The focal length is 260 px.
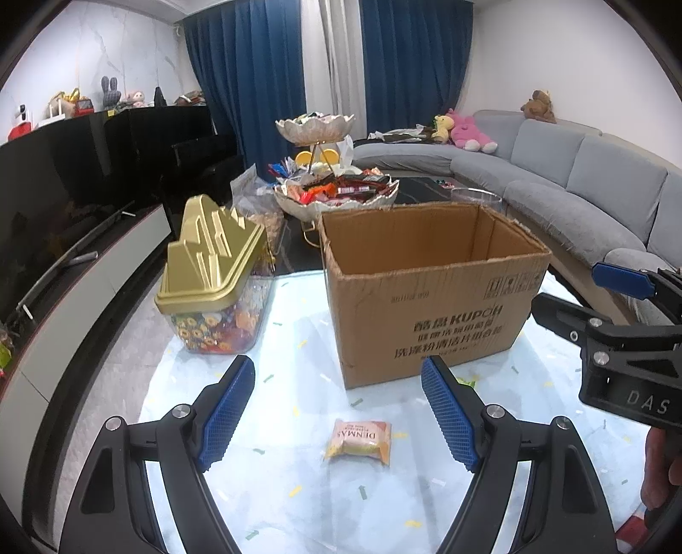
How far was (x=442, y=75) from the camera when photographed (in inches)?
72.64

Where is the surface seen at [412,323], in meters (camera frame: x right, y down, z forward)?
(0.066, 0.030, 0.225)

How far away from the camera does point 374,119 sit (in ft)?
7.235

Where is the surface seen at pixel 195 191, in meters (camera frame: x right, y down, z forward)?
(-1.085, -0.751, 1.686)

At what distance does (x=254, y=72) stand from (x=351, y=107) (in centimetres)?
102.2

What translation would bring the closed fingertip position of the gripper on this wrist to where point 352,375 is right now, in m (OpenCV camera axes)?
(0.015, 0.054, 0.130)

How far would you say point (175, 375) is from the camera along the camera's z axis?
0.296 metres

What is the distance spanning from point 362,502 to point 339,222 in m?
0.303

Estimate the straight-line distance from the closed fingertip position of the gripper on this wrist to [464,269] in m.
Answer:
0.132

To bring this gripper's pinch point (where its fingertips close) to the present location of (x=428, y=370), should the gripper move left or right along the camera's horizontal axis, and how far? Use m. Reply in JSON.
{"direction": "right", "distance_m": 0.040}

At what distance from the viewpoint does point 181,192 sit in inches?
60.56

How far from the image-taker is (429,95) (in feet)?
6.623

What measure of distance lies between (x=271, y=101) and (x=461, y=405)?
2686 millimetres

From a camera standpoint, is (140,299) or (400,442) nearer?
(400,442)

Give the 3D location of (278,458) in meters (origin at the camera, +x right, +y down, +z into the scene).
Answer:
(-0.058, 0.167, 0.216)

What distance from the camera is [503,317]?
0.804 ft

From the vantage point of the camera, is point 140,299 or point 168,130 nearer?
point 140,299

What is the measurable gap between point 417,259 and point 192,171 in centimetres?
175.2

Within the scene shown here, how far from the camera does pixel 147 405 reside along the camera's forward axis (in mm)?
253

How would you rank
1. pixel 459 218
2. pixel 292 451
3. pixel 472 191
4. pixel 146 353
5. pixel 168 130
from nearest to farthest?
pixel 292 451, pixel 459 218, pixel 472 191, pixel 146 353, pixel 168 130

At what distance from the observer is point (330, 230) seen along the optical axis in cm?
31.5

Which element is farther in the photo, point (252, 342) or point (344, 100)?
point (344, 100)

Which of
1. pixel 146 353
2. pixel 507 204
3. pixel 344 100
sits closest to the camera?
pixel 146 353

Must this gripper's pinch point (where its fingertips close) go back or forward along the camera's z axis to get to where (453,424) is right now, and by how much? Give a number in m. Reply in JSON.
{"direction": "back", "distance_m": 0.055}

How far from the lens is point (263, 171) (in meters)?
2.332

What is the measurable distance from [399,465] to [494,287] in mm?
190

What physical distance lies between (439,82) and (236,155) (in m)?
2.167
